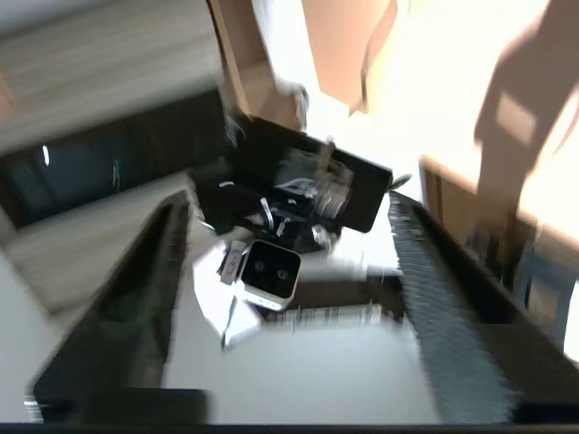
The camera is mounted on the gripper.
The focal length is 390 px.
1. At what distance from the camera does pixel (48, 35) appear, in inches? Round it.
The distance between the lens and pixel (48, 35) is 80 inches.
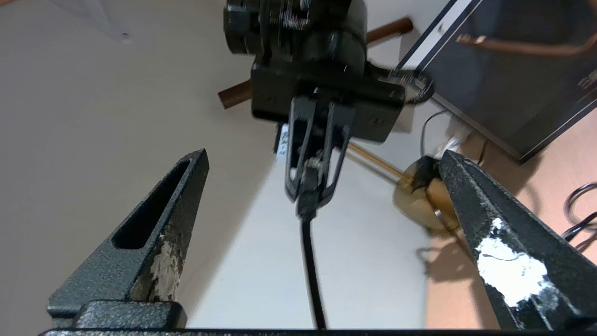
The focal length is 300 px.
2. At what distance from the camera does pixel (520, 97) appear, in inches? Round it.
The distance between the lens and pixel (520, 97) is 18 inches.
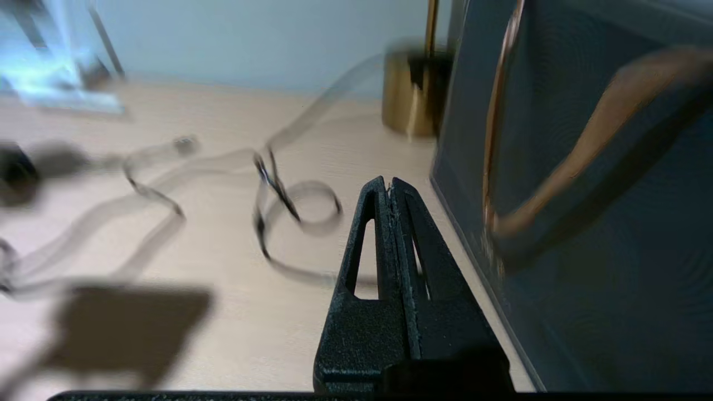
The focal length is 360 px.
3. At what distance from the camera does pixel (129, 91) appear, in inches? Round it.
The distance between the lens and pixel (129, 91) is 24 inches.
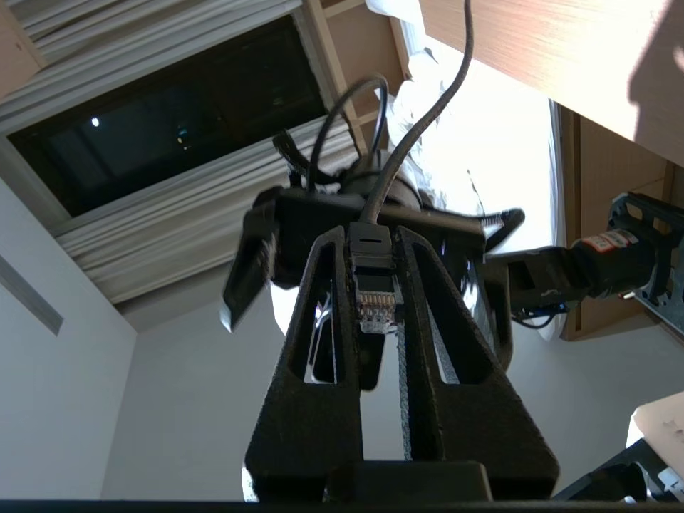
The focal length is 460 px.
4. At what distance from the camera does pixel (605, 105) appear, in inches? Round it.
The distance between the lens and pixel (605, 105) is 23 inches.
